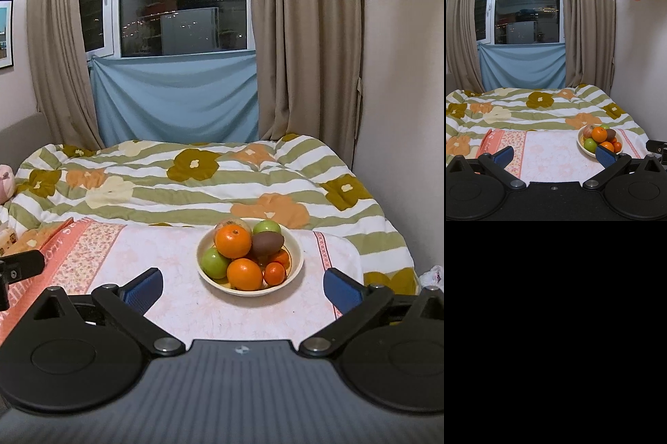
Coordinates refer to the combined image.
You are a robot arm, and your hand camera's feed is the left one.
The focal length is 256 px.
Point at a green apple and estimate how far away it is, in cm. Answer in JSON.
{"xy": [215, 262], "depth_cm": 41.7}
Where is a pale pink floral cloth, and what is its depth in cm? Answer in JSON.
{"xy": [182, 301], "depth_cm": 40.7}
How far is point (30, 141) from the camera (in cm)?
117.8
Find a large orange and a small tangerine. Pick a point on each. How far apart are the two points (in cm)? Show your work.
Large orange: at (232, 241), depth ≈ 40.3 cm
Small tangerine: at (275, 273), depth ≈ 39.3 cm
Difference across the image ≈ 8.3 cm
Depth difference = 40.3 - 39.3 = 1.0 cm
Distance = √(difference across the image² + depth difference²) = √(8.3² + 1.0²) = 8.4 cm
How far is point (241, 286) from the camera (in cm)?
38.9
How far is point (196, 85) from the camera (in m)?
1.491
